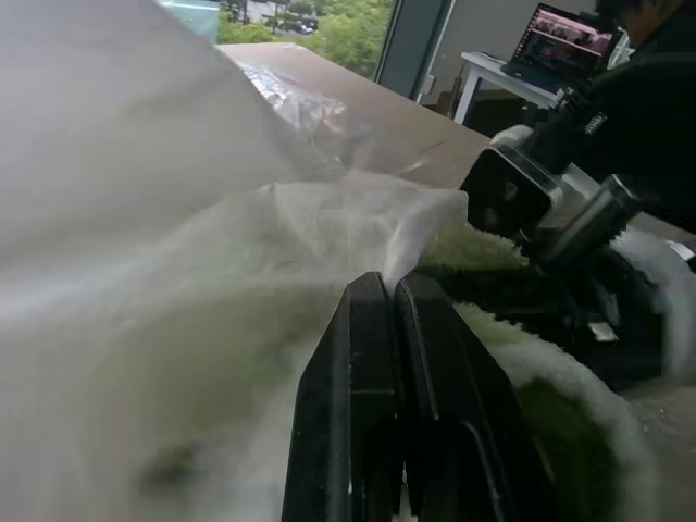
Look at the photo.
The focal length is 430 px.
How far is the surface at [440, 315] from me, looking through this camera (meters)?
~0.073 m.
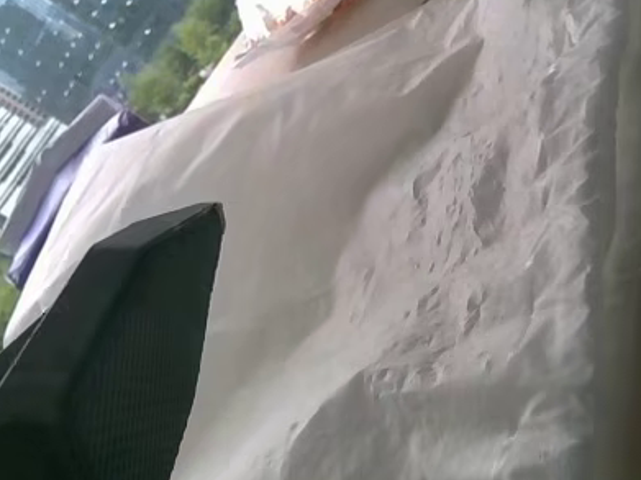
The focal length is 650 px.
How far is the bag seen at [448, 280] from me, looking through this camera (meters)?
~0.125 m.
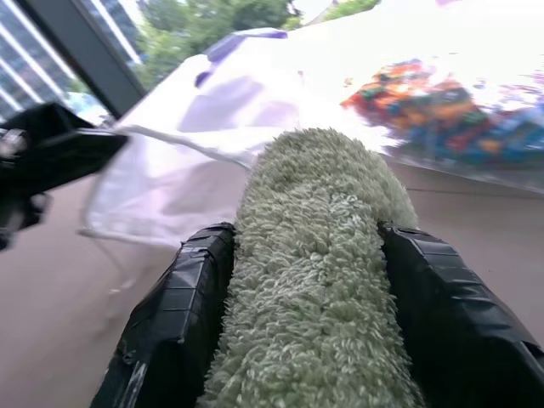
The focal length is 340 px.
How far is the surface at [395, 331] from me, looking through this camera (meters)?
~0.067 m.
